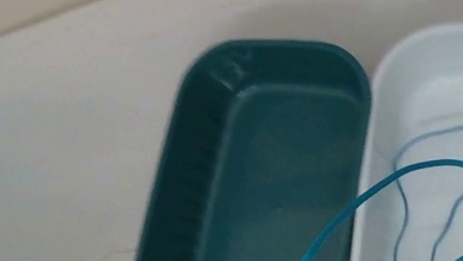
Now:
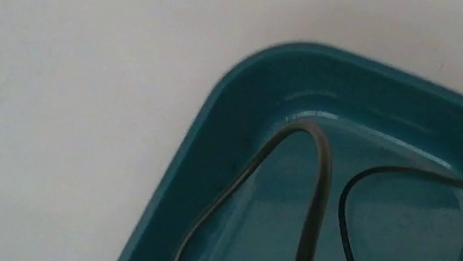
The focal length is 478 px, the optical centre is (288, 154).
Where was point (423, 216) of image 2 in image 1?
[334, 129]
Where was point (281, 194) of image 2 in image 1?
[246, 144]
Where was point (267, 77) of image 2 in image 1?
[210, 70]
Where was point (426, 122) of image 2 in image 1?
[311, 67]
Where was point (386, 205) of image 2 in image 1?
[310, 129]
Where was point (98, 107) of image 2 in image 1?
[126, 128]
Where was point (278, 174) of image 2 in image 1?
[241, 132]
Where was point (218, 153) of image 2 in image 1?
[195, 126]
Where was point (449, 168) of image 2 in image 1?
[341, 93]
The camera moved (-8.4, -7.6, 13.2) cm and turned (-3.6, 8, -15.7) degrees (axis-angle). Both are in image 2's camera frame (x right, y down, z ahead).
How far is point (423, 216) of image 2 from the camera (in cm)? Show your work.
In image 1: (334, 129)
Lens distortion: small
Corrected for the turn = (334, 129) rotated by (3.6, -8, 15.7) degrees = (277, 104)
Parallax in x = 277 - 423 = -146 px
Pixels from centre = 277 - 288 = -11 px
Depth = (focal length * move right - pixels from centre * move ahead) / parallax = (478 * (-8.4) - (-11) * 13.2) / (-146) = (-4015.2 - (-145.2)) / (-146) = -3870 / (-146) = 26.5 cm
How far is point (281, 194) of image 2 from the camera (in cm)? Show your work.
In image 1: (246, 144)
Lens distortion: small
Corrected for the turn = (246, 144) rotated by (3.6, -8, 15.7) degrees = (187, 93)
Parallax in y = 93 - 194 = -101 px
Pixels from centre = 93 - 154 = -61 px
Depth = (focal length * move down - pixels from centre * move ahead) / parallax = (478 * (-7.6) - (-61) * 13.2) / (-101) = (-3632.8 - (-805.2)) / (-101) = -2827.6 / (-101) = 28.0 cm
